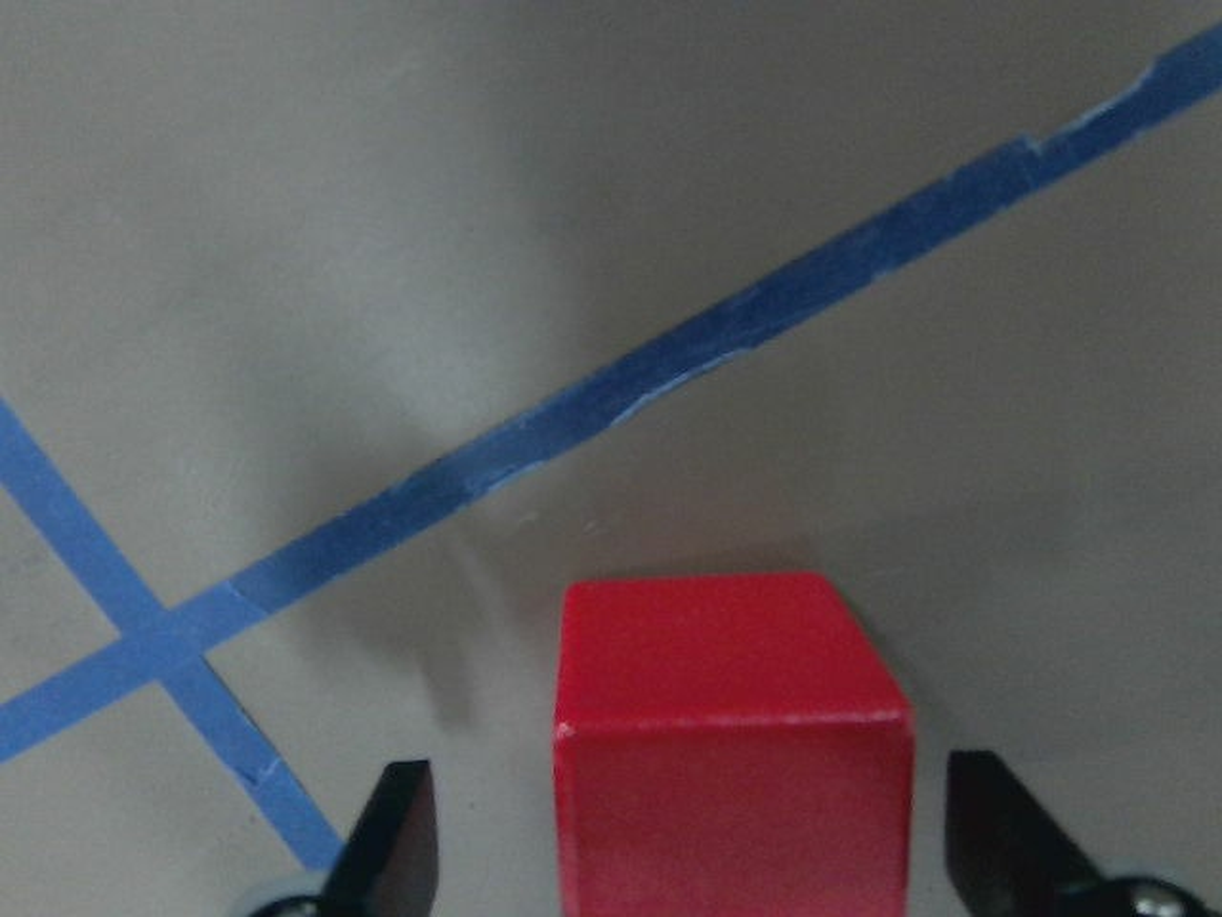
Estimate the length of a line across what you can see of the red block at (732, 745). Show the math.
Actual span ~ 4.8 cm
Opposite edges: (554, 745), (911, 745)
Span in the image = 911 - 554 = 357 px
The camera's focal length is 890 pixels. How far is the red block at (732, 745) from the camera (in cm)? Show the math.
Depth = focal length * actual span / span in the image = 890 * 4.8 / 357 = 12.0 cm
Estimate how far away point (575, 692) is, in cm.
12.7
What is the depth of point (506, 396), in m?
0.156
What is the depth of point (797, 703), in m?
0.123
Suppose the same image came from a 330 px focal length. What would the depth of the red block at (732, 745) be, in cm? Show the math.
Depth = focal length * actual span / span in the image = 330 * 4.8 / 357 = 4.4 cm
